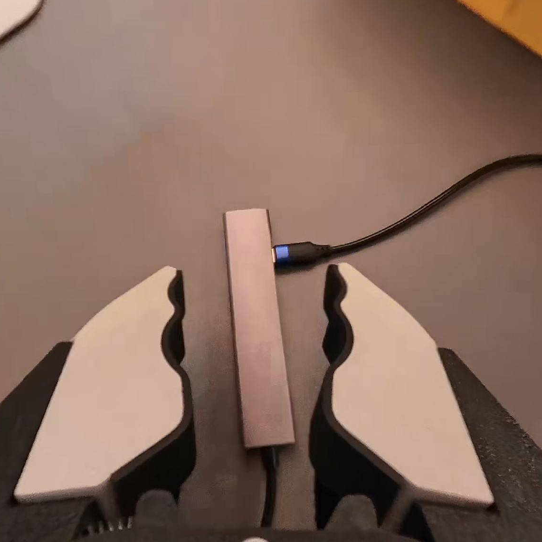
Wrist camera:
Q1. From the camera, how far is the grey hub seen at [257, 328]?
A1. 6.4 inches

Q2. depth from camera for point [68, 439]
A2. 2.6 inches

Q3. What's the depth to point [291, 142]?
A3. 8.0 inches

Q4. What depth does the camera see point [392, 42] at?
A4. 8.8 inches

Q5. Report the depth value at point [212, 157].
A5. 8.0 inches

